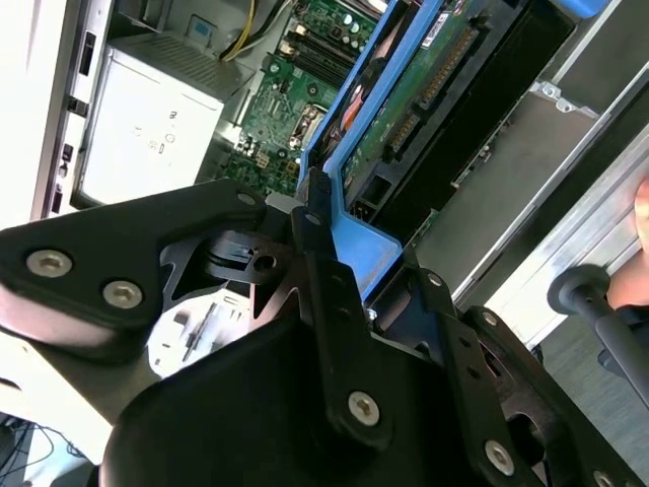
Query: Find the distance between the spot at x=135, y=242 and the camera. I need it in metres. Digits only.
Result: 0.078
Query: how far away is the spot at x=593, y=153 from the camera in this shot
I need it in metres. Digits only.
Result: 0.277
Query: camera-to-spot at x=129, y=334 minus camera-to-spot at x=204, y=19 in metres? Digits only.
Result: -0.317
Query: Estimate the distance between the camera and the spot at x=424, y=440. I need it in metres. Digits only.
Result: 0.072
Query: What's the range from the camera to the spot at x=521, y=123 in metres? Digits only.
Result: 0.394
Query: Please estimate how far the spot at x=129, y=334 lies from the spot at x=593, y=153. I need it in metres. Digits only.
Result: 0.315
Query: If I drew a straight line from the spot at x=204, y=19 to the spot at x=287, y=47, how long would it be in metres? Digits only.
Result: 0.089
